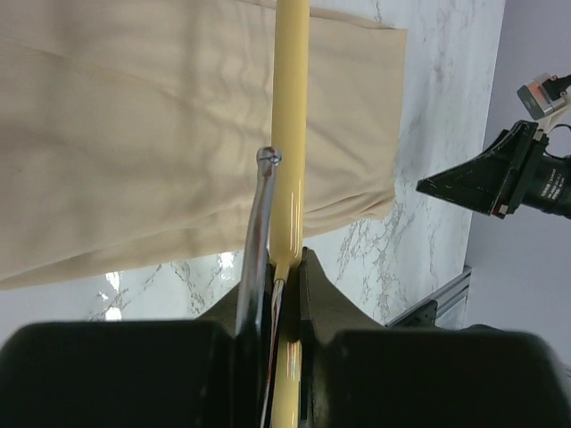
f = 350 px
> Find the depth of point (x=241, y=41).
10.2 in
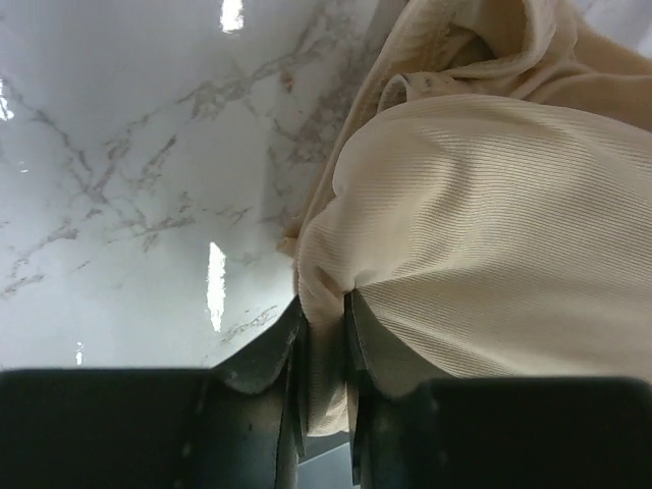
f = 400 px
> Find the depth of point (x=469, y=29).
6.3 in
